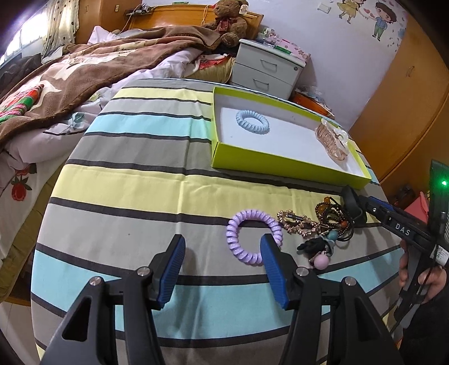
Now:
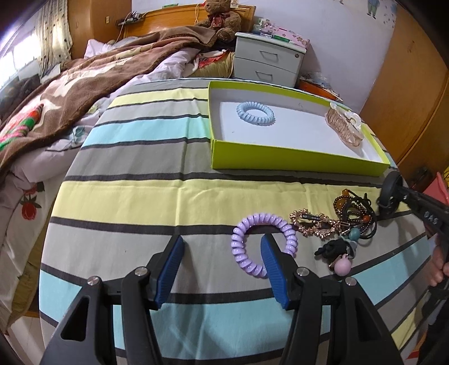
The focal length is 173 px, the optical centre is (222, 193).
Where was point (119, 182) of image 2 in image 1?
[124, 170]
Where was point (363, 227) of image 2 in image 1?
[341, 231]
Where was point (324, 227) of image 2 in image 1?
[306, 227]
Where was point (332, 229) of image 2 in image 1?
[313, 229]
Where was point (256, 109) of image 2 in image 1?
[253, 118]
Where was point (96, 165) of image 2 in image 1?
[101, 152]
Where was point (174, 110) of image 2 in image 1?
[178, 109]
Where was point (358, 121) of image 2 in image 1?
[345, 138]
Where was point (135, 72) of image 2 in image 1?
[138, 66]
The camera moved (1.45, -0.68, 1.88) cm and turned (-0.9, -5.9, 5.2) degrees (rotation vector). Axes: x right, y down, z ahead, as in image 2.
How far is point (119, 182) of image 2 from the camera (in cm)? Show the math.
Match in image 1: (124, 170)
Lens distortion: too large to triangulate
Depth ≈ 14.6 cm
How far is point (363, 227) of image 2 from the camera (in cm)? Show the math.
Match in image 1: (341, 231)
Lens distortion: too large to triangulate
Depth ≈ 13.3 cm
